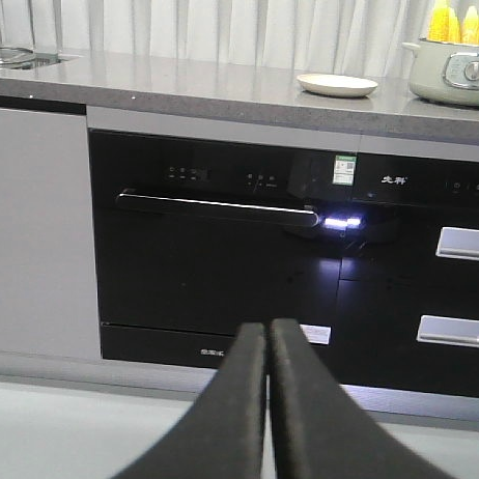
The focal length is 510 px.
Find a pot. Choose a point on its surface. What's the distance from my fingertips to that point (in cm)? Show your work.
Where the fingertips would meet: at (266, 355), depth ≈ 12.0 cm
Pot: at (451, 73), depth ≈ 112.8 cm
Forward = object depth − fingertip depth = 112.8 − 12.0 = 100.8 cm
Right of the fingertips ≈ 40.8 cm
Down from the fingertips ≈ -37.1 cm
Straight-line distance = √(forward² + right² + down²) = √(100.8² + 40.8² + (-37.1)²) = 114.9 cm
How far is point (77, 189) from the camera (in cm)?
117.0
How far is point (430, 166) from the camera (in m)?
1.10
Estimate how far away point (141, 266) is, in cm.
124.0
